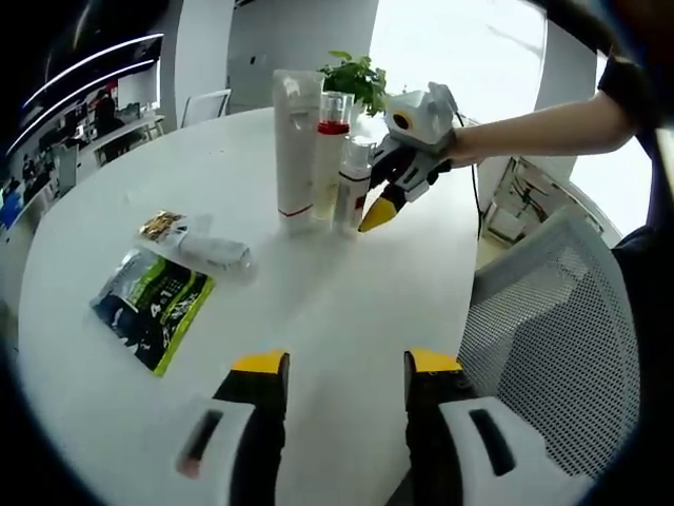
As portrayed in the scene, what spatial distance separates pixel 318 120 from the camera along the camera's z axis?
0.660ft

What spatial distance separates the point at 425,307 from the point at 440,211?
22.2 centimetres

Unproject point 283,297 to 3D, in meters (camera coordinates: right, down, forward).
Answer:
(-0.056, 0.044, 0.206)

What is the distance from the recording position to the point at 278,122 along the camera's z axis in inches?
6.82

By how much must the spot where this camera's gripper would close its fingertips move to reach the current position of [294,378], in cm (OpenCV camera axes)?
(-3.5, 4.9, 2.8)

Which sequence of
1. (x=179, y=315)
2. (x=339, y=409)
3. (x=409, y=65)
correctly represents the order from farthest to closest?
(x=409, y=65)
(x=179, y=315)
(x=339, y=409)

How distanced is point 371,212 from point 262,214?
0.494 ft

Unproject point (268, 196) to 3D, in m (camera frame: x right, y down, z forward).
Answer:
(-0.116, -0.088, 0.331)

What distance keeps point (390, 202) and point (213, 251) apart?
0.654 ft

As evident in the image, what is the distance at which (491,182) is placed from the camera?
66.77 inches

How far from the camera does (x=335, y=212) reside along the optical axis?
0.264 metres

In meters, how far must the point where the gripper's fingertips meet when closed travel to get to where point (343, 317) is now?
0.076

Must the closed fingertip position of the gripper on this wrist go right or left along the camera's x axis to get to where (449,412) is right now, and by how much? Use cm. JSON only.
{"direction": "right", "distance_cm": 3.8}

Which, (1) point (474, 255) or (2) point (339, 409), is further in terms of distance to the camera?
(1) point (474, 255)

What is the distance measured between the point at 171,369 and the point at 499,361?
0.318 meters

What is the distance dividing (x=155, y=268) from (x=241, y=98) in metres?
3.561

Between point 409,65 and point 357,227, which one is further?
point 409,65

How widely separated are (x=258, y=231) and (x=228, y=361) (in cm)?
16.7

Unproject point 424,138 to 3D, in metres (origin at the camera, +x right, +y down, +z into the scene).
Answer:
(0.094, -0.129, 0.216)

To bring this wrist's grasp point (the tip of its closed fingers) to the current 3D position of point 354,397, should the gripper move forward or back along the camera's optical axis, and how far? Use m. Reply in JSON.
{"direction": "forward", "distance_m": 0.022}

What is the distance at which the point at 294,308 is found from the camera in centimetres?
20.0

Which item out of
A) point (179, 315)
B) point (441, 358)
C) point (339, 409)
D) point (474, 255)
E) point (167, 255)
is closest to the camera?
point (441, 358)

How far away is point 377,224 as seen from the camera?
25.6cm

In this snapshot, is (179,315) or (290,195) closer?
(179,315)

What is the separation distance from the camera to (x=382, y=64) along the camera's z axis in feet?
5.633

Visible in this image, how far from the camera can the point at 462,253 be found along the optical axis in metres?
0.293

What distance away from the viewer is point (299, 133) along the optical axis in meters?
0.188
